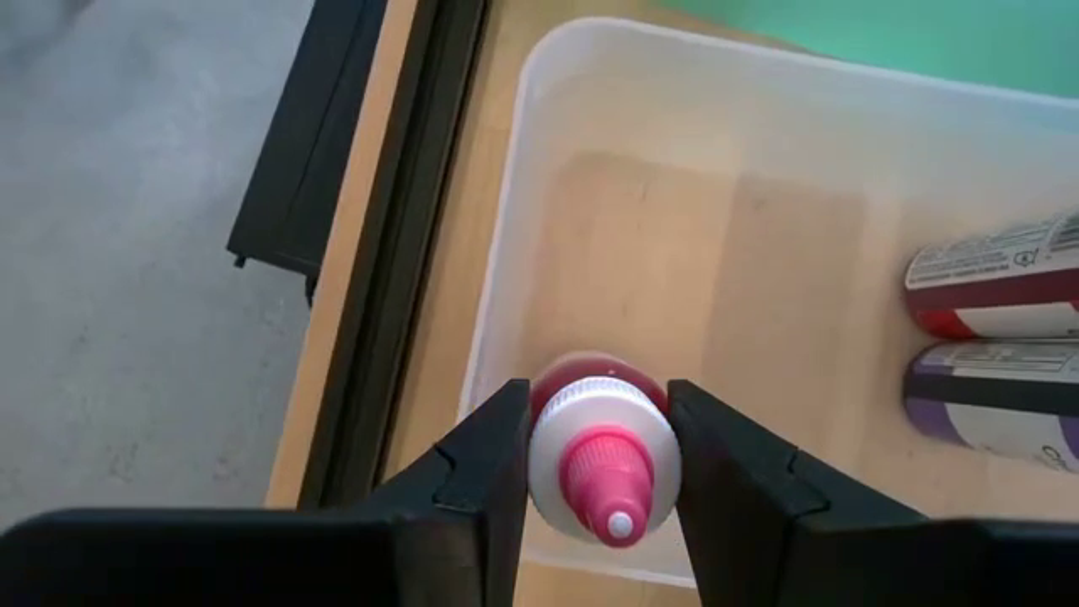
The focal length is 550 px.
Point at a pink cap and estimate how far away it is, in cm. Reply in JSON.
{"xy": [604, 466], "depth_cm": 8.3}
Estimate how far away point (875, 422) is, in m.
0.186
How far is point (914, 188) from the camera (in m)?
0.191
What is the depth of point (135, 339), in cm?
101.7
